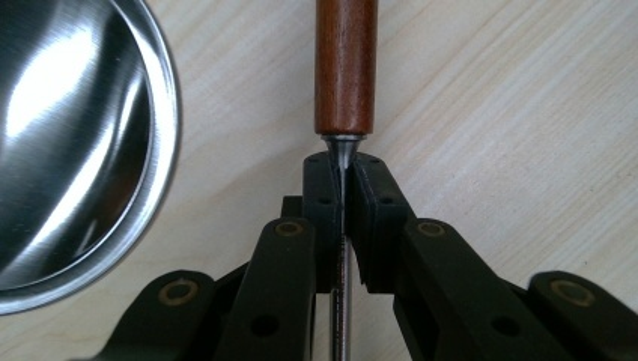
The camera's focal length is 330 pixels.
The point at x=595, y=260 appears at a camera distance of 0.127 m.
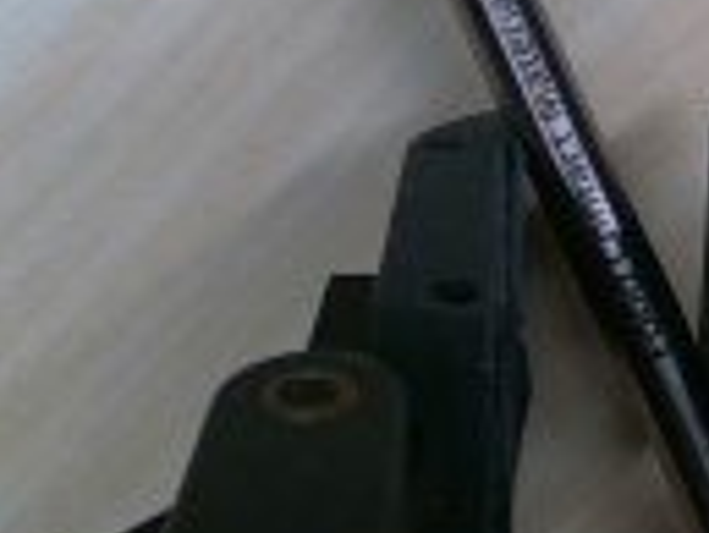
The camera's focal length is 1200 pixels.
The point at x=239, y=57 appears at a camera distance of 0.114 m.
